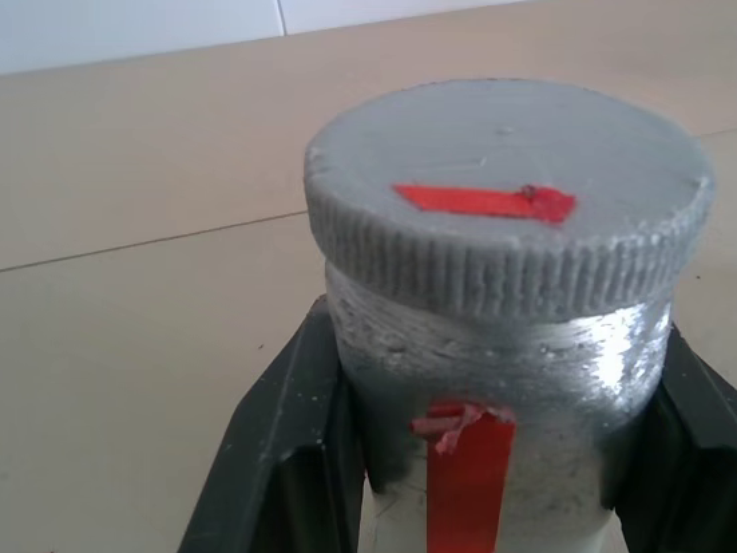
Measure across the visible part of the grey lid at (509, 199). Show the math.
Actual span ≈ 4.4 cm
Edge pixels: (306, 194), (708, 205)
Span in the image = √((708 − 306)² + (205 − 194)²) = 402 px
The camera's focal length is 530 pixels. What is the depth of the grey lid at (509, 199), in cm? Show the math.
Depth = focal length × actual span ÷ span in the image = 530 × 4.4 ÷ 402 = 5.8 cm
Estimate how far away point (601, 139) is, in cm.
6.5
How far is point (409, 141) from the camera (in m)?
0.065
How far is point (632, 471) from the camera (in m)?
0.070
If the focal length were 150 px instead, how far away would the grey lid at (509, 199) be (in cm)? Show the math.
Depth = focal length × actual span ÷ span in the image = 150 × 4.4 ÷ 402 = 1.6 cm
